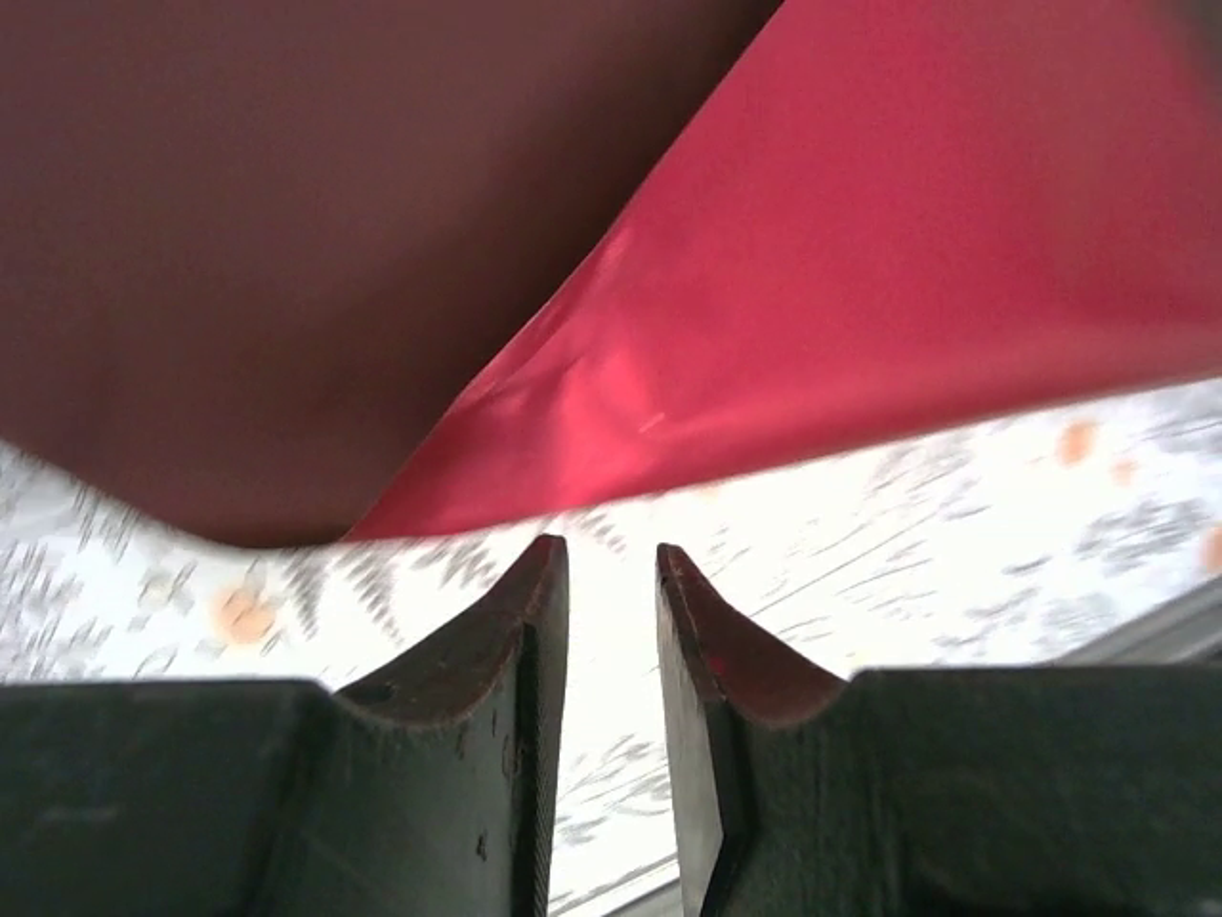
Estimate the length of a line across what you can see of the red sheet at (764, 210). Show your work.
True span ≈ 12.0 cm
Endpoints: (735, 68), (816, 455)
Span in the image = √((816 − 735)² + (455 − 68)²) = 395 px
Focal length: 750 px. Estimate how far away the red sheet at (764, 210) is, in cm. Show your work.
Depth = focal length × true span / span in the image = 750 × 12.0 / 395 = 22.8 cm
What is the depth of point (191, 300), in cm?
18.1
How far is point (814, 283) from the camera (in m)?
0.214
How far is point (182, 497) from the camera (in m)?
0.186
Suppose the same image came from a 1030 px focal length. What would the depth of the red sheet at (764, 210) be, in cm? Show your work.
Depth = focal length × true span / span in the image = 1030 × 12.0 / 395 = 31.3 cm
